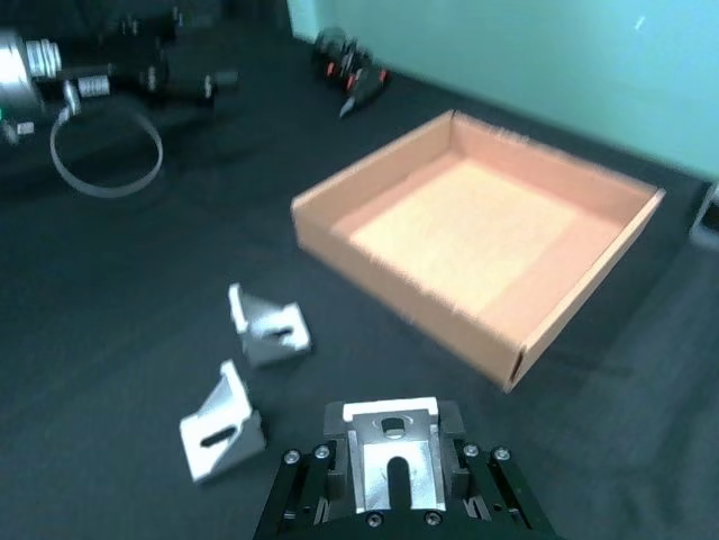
Q: how far behind the spot at pixel (110, 430), depth-wise, is the spot at pixel (484, 304)? Use m.
A: 0.059 metres
Q: Estimate the true distance between the tan cardboard box at (404, 287) and the spot at pixel (76, 196). Use m.
A: 0.336 metres
Q: What's the distance between the spot at pixel (484, 304) and the spot at pixel (110, 430)? Use m.
A: 0.248 metres
Q: If you stretched a string from the spot at pixel (310, 277) straight to the spot at pixel (294, 296), how long would it be? Use m.
A: 0.022 metres
